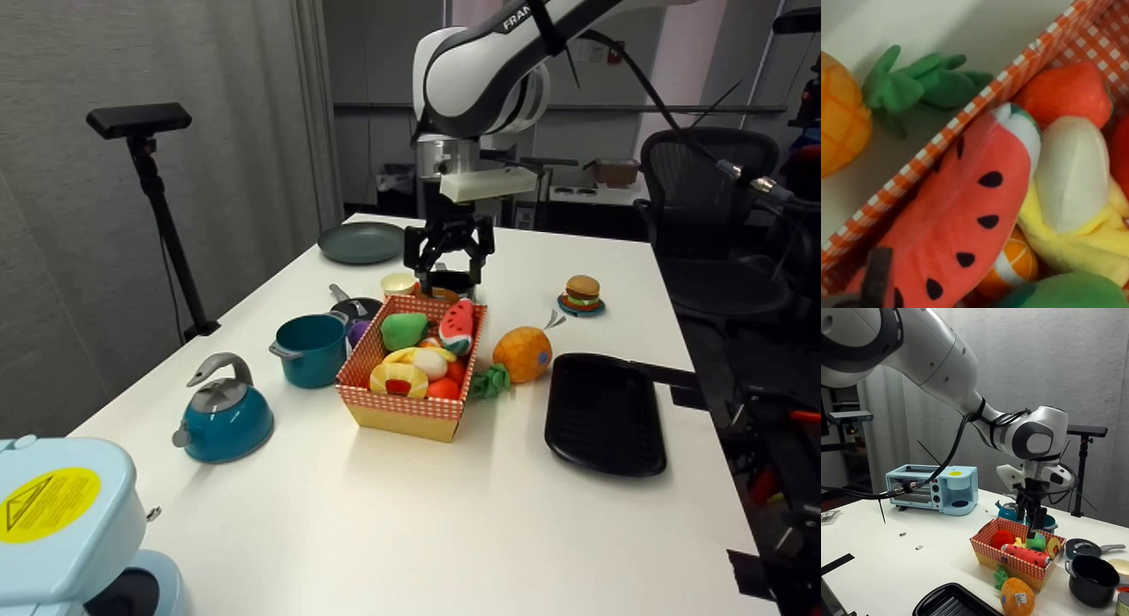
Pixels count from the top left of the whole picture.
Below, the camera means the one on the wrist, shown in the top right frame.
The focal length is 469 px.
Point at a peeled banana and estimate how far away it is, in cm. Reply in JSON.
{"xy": [1073, 171], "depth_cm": 23.8}
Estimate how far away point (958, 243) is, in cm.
22.1
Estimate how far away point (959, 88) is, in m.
0.262
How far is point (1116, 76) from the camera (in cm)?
30.9
